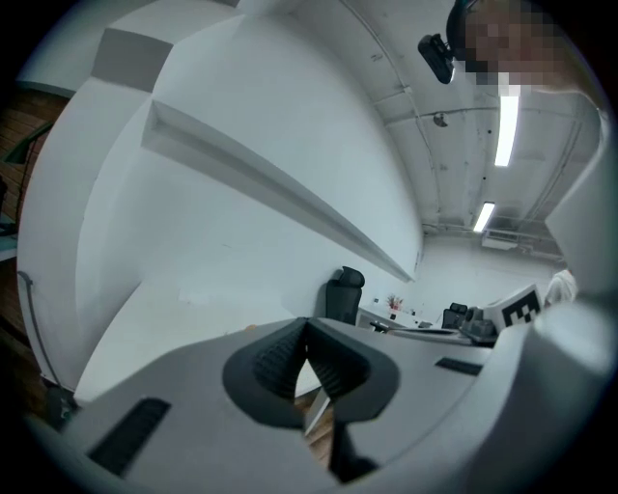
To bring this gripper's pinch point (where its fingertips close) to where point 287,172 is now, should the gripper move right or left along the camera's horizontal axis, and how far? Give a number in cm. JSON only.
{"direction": "left", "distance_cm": 11.3}

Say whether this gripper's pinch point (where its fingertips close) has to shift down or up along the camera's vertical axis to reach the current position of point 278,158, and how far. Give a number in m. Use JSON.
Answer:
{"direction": "up", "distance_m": 0.471}

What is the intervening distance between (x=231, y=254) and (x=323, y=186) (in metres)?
0.633

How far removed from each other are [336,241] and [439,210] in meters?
3.059

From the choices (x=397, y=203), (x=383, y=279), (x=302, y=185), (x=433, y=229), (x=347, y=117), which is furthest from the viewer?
(x=433, y=229)

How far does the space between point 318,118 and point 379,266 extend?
1.825 m

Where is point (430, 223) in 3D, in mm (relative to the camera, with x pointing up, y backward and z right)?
(648, -3252, 3273)

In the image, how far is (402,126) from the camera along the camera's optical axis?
1358mm

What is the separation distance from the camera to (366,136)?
1117 millimetres

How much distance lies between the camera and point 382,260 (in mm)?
1961

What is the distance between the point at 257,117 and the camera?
0.510 m

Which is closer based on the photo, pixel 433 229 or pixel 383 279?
pixel 383 279

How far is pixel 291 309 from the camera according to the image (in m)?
0.975

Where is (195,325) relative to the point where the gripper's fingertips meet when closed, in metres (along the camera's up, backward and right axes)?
(-0.212, -0.274, -0.391)

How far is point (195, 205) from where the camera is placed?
0.543m

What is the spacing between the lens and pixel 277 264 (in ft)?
2.847

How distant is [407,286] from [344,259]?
325.0cm

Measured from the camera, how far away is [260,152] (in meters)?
0.556

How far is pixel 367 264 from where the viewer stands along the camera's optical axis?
1635mm

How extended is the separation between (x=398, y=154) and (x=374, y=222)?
1404 millimetres

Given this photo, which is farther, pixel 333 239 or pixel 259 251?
pixel 333 239

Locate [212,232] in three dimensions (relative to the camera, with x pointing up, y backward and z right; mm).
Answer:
(72, -611, -451)

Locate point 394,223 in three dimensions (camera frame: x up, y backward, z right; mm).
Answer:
(313, -1734, 1116)

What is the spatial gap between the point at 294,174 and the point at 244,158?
260mm

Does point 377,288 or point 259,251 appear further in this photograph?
point 377,288

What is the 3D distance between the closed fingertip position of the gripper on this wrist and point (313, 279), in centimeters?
99.1

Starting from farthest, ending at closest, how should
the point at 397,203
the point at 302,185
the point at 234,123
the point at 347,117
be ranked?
the point at 397,203, the point at 347,117, the point at 302,185, the point at 234,123
